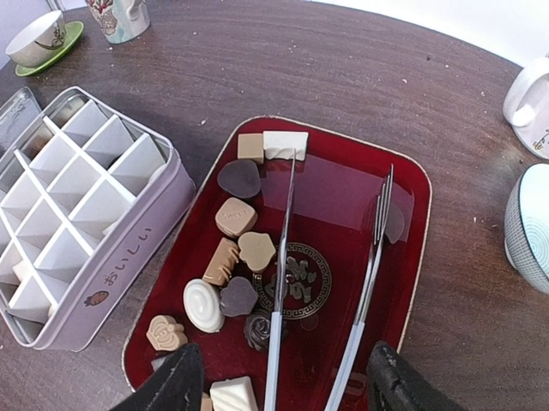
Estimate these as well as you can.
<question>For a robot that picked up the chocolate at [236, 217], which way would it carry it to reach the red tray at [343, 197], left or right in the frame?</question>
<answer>right</answer>
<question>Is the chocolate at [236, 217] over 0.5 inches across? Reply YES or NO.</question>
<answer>YES</answer>
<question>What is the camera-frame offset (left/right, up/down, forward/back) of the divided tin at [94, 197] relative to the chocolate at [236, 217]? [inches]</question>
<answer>left: 4.0, up: 0.6 and back: 1.1</answer>
